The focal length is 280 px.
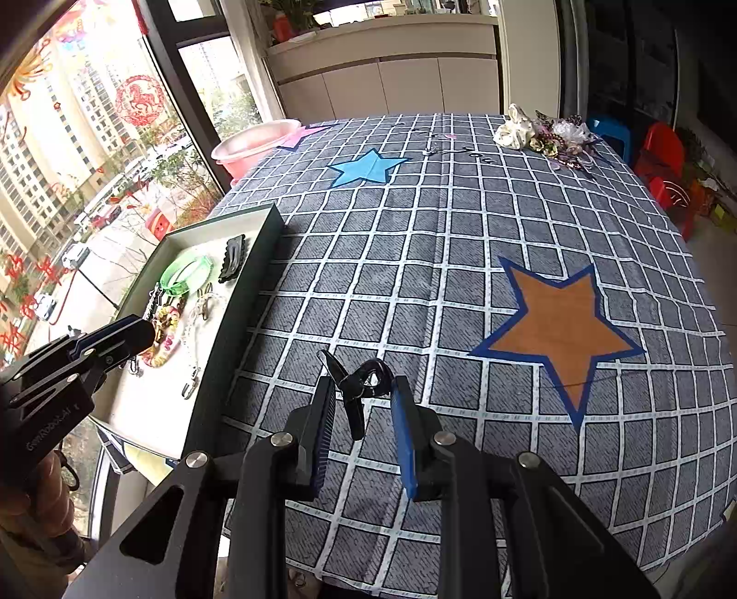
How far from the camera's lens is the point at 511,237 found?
247mm

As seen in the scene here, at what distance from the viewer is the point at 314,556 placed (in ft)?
0.43

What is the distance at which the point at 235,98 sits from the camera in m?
1.08

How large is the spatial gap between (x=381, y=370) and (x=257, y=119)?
1.75 metres

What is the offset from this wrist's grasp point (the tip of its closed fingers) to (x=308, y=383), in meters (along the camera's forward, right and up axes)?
(0.077, -0.040, -0.015)

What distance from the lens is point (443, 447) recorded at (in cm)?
7.5

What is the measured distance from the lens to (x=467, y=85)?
3.111 ft

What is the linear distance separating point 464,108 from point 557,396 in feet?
4.77

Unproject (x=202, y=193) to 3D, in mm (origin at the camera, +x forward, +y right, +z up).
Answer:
(1075, -730, 557)

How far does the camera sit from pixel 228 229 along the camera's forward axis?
0.34 metres

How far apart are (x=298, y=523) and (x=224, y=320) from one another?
0.17 metres

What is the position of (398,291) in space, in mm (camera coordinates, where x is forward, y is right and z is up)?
(235, 31, 19)

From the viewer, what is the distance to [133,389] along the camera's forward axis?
9.30 inches

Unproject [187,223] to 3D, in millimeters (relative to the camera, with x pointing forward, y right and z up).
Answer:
(1017, -752, 394)

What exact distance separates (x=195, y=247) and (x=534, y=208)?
45.4cm

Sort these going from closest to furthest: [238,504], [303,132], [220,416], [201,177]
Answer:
[238,504] → [220,416] → [303,132] → [201,177]

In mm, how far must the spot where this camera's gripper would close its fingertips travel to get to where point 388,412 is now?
62

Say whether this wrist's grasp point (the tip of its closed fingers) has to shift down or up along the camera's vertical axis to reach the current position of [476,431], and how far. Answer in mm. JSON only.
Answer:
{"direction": "down", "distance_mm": 38}

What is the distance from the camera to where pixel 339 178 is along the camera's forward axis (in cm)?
37.6

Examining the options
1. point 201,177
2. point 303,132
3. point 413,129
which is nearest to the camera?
point 413,129

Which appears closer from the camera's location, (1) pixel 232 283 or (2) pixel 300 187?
(1) pixel 232 283

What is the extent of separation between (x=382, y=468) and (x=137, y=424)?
0.25 m

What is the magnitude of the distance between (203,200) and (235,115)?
529mm

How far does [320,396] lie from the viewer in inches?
4.06

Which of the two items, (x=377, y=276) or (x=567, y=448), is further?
(x=377, y=276)

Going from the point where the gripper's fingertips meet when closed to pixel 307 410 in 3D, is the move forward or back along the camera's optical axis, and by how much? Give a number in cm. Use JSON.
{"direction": "back", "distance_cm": 3.4}

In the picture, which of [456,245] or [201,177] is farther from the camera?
[201,177]
